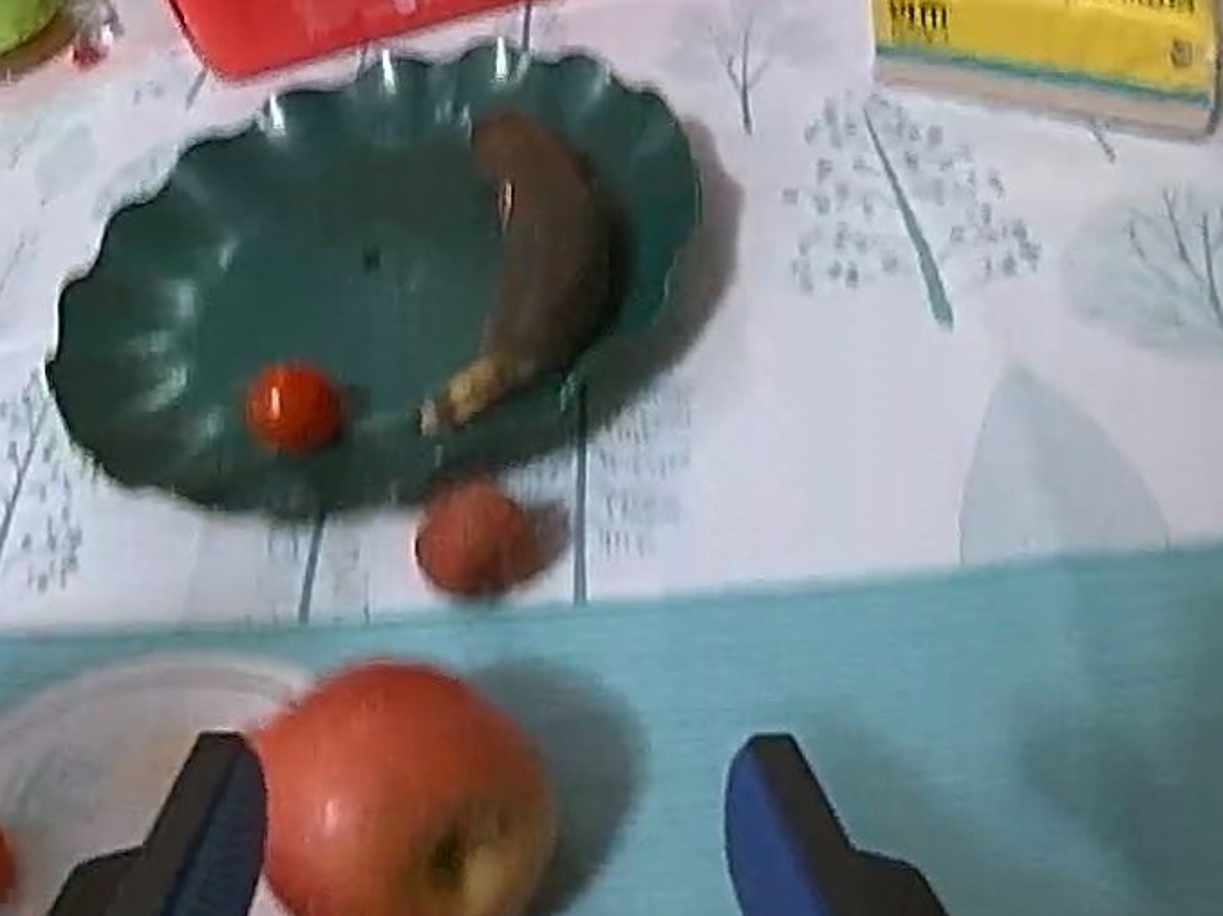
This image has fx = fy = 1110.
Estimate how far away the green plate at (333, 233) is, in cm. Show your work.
Physical span ≈ 23.5 cm
Edges: (53, 394), (698, 175)
Span in the image = √((698 - 53)² + (394 - 175)²) = 681 px
Depth = focal length × physical span / span in the image = 1110 × 23.5 / 681 = 38.3 cm
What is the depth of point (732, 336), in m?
0.33
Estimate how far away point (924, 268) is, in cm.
33.1
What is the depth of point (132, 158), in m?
0.52
